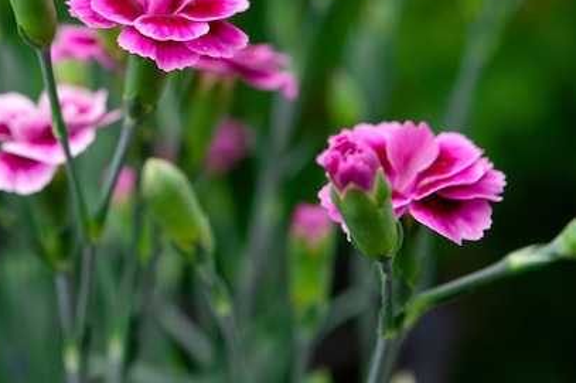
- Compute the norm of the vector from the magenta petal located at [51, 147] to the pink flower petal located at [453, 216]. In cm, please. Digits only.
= 9.4
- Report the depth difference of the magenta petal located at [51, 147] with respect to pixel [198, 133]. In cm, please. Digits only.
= -6.3
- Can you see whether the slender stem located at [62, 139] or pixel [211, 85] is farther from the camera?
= pixel [211, 85]
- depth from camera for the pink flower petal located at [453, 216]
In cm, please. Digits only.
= 34.8
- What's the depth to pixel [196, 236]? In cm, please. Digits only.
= 40.0
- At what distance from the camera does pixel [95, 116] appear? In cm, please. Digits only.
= 39.9
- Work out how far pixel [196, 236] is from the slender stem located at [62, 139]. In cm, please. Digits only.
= 4.9
